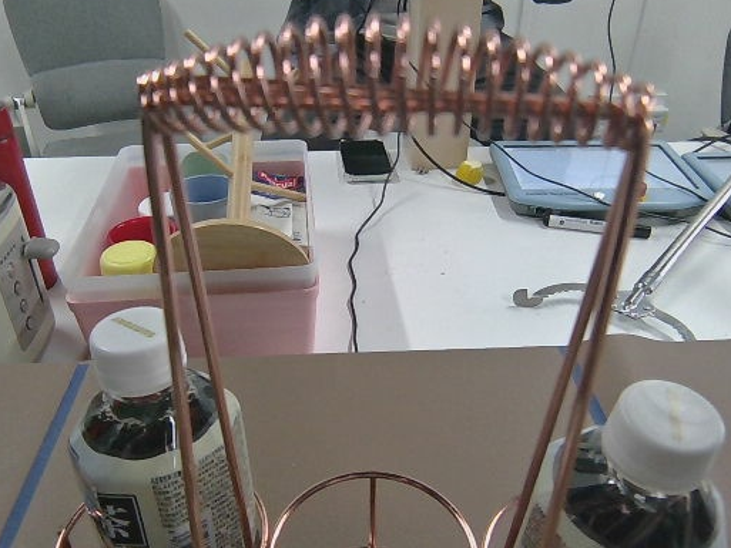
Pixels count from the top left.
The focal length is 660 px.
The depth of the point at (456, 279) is 84.1 cm.
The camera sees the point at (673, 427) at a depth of 19.3 cm.
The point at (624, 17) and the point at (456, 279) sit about 191.8 cm from each other.
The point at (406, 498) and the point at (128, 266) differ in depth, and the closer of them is the point at (406, 498).
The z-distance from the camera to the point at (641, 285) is 78.9 cm.
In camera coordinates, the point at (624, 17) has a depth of 234.8 cm.
